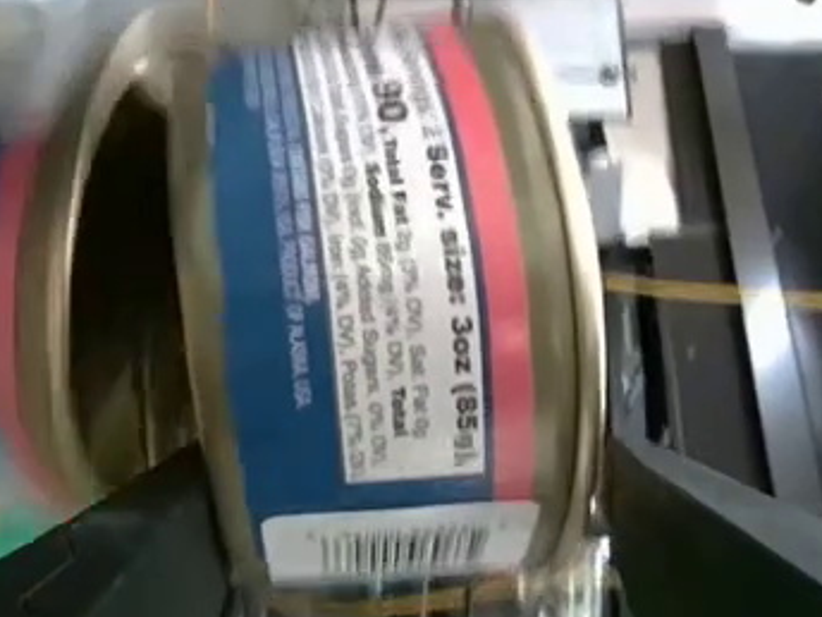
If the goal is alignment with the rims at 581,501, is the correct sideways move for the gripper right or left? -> Right
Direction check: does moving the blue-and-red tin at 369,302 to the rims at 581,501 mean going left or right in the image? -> Right
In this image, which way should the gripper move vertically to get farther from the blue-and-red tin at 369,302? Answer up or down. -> Down
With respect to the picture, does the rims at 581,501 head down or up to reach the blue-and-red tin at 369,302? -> Up
